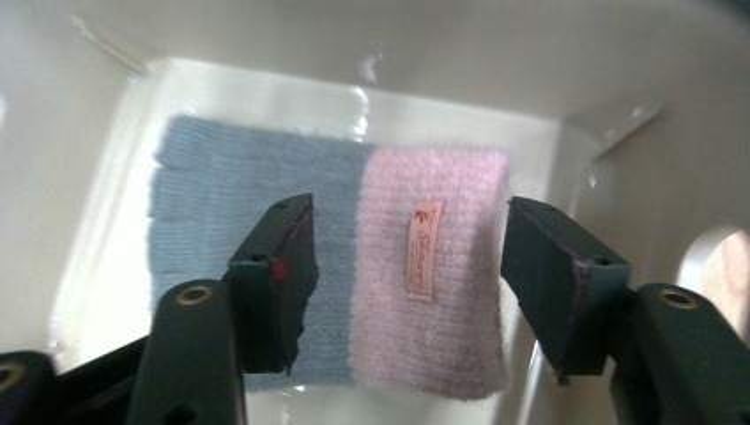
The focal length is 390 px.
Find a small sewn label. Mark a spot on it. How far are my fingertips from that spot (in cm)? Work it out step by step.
Where the fingertips would meet: pixel (407, 238), depth ≈ 11.4 cm
Small sewn label: pixel (425, 218), depth ≈ 12.3 cm
Ahead = object depth − fingertip depth = 12.3 − 11.4 = 0.9 cm
Right of the fingertips ≈ 0.6 cm
Down from the fingertips ≈ -0.6 cm
Distance = √(ahead² + right² + down²) = √(0.9² + 0.6² + (-0.6)²) = 1.2 cm
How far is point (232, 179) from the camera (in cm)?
16.2
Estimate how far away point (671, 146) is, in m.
0.118
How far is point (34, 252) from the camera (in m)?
0.184
